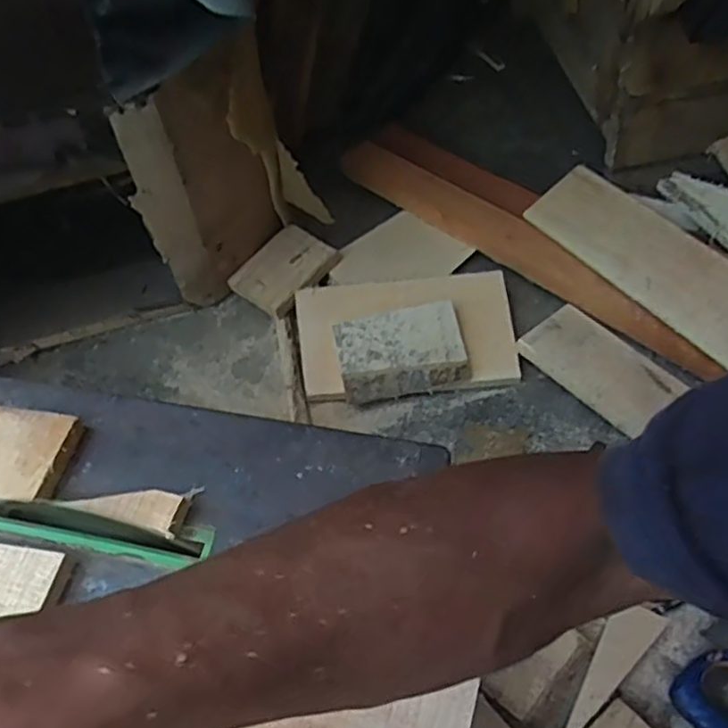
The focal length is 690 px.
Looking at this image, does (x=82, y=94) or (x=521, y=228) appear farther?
(x=521, y=228)

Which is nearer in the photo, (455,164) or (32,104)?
(32,104)

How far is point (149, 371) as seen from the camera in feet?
2.888

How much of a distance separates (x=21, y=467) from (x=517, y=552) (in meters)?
0.415

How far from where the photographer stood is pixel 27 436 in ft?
1.729

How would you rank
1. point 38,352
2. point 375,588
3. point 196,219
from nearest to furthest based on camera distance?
point 375,588, point 196,219, point 38,352

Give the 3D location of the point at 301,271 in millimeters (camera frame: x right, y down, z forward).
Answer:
(-80, -118, 895)

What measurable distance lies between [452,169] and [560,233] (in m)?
0.202

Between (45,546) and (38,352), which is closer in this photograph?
(45,546)

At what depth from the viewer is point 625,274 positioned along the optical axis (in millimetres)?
798

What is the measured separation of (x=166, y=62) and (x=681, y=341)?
581 millimetres

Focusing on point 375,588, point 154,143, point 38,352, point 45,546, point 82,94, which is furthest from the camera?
point 38,352

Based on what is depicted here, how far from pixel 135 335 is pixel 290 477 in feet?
1.615

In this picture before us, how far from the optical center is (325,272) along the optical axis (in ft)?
2.954

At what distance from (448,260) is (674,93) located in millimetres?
316

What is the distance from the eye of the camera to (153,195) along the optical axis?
754mm

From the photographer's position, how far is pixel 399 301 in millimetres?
844

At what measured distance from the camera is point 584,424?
0.765 metres

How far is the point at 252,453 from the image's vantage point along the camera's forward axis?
20.41 inches

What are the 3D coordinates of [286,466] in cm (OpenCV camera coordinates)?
(-5.8, 7.7, 51.2)

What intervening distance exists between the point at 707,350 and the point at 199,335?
613 millimetres

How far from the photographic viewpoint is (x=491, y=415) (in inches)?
31.01

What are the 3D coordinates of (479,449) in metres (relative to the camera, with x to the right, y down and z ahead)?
(0.130, 0.096, 0.765)
